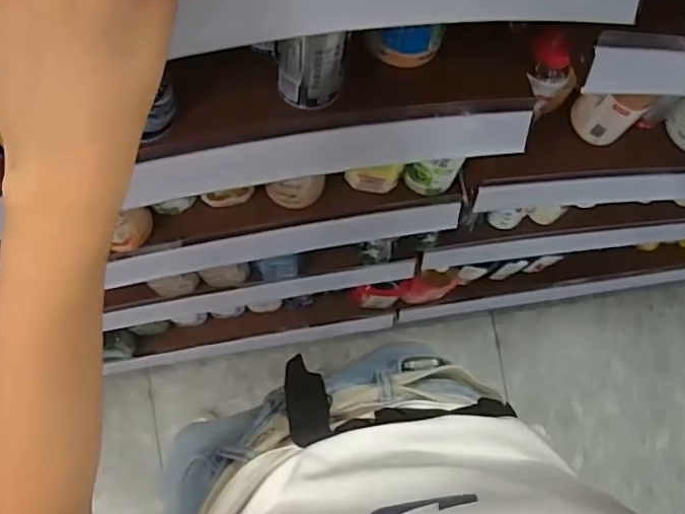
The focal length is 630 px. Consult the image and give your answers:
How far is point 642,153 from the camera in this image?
752 mm

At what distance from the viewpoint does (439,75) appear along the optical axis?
1.599 feet

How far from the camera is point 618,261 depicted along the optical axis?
4.599ft

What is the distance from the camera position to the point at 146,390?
139.0 cm

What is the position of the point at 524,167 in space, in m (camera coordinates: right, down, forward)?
(0.220, -0.113, 0.736)

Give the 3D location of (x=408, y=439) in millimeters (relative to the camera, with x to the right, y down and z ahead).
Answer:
(41, 109, 367)

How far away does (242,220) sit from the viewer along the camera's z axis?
725 mm

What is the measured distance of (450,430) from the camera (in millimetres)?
371

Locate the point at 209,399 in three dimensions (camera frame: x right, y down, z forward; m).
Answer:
(-0.314, 0.333, 1.428)

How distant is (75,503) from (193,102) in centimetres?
30.1

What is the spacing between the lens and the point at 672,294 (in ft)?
5.125

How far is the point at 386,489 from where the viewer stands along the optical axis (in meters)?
0.324

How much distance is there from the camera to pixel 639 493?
1.429 meters
